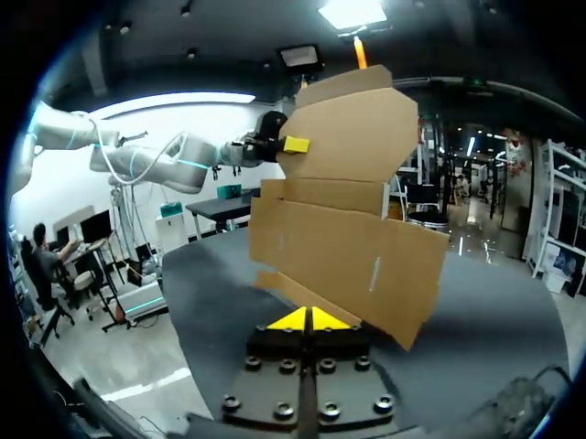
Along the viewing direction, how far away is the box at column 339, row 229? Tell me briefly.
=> In this image, the depth of the box at column 339, row 229 is roughly 9.9 inches.
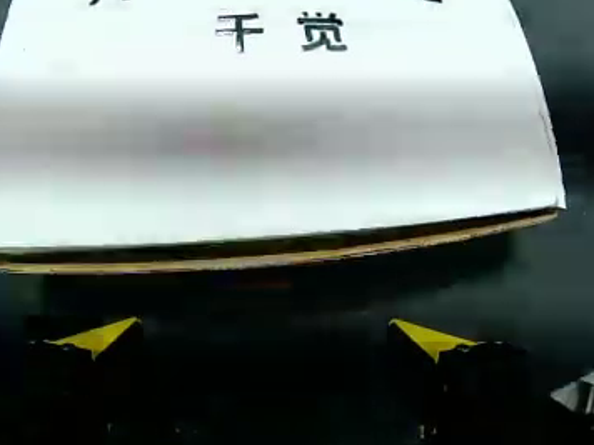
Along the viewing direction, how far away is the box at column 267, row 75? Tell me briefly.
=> In this image, the depth of the box at column 267, row 75 is roughly 3.4 inches.
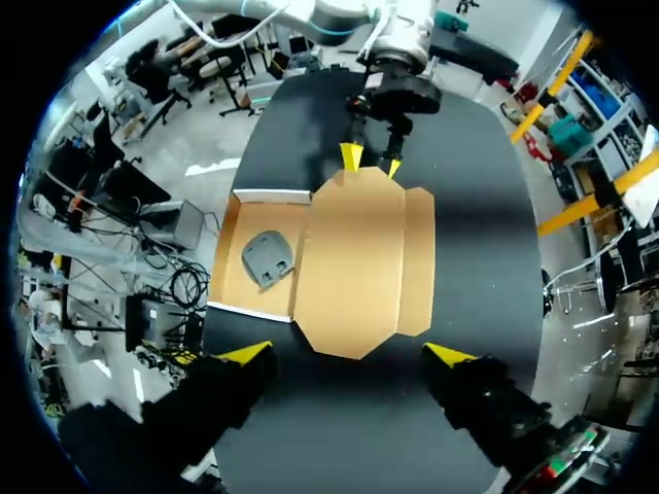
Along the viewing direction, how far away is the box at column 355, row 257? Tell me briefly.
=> In this image, the depth of the box at column 355, row 257 is roughly 11.1 inches.
